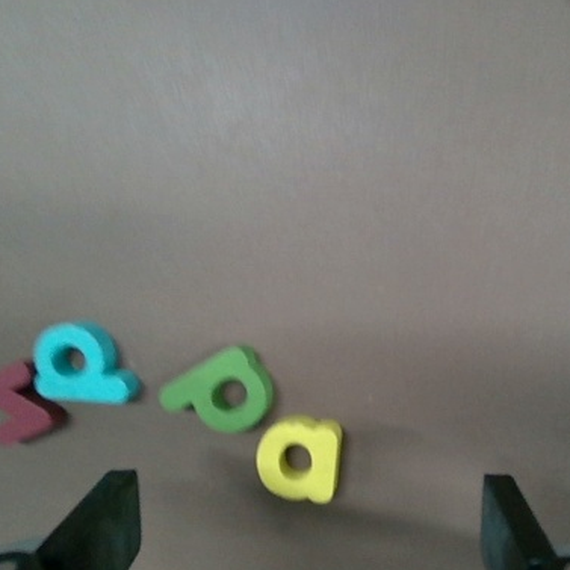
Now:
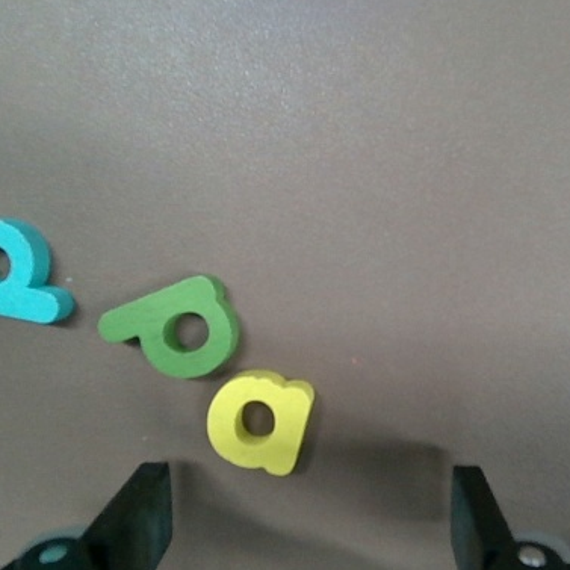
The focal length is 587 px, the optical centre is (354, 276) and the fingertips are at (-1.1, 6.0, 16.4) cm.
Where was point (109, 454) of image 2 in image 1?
[185, 503]
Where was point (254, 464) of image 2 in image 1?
[301, 497]
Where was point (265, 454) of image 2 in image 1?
[308, 487]
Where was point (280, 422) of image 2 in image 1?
[316, 459]
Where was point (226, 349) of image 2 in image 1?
[263, 403]
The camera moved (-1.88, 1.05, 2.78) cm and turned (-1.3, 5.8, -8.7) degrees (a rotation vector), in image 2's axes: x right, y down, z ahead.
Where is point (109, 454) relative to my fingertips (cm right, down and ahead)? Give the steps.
Match in image 1: (185, 503)
Lens distortion: small
Without the rotation = (185, 503) rotated by (1.3, -5.8, 8.7) degrees = (87, 463)
Shift in x = 87 - 109 = -22 px
Pixels from centre = 87 - 354 = -267 px
Depth = (focal length * move right - pixels from centre * move ahead) / shift = (587 * (-1.88) - (-267) * 2.78) / (-22) = (-1103.56 - (-742.26)) / (-22) = -361.3 / (-22) = 16.4 cm
Right of the camera = (x - centre x) * depth / focal length = (109 - 354) * 16.4 / 587 = -6.8 cm
Down from the camera = (y - centre y) * depth / focal length = (454 - 276) * 16.4 / 587 = 5.0 cm
Offset = (right, down, depth) - fingertips = (-6.8, 5.0, 16.4) - (-1.1, 6.0, 16.4) = (-5.7, -1.0, 0.0) cm
Would closing now pinch that exact spot? no
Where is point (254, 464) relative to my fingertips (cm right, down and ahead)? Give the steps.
Match in image 1: (301, 497)
Lens distortion: small
Without the rotation = (301, 497) rotated by (1.3, -5.8, 8.7) degrees = (209, 470)
Shift in x = 209 - 254 = -45 px
Pixels from centre = 209 - 354 = -145 px
Depth = (focal length * move right - pixels from centre * move ahead) / shift = (587 * (-1.88) - (-145) * 2.78) / (-45) = (-1103.56 - (-403.1)) / (-45) = -700.46 / (-45) = 15.6 cm
Right of the camera = (x - centre x) * depth / focal length = (254 - 354) * 15.6 / 587 = -2.7 cm
Down from the camera = (y - centre y) * depth / focal length = (464 - 276) * 15.6 / 587 = 5.0 cm
Offset = (right, down, depth) - fingertips = (-2.7, 5.0, 15.6) - (-1.1, 6.0, 16.4) = (-1.6, -1.0, -0.8) cm
Would closing now pinch that exact spot? maybe
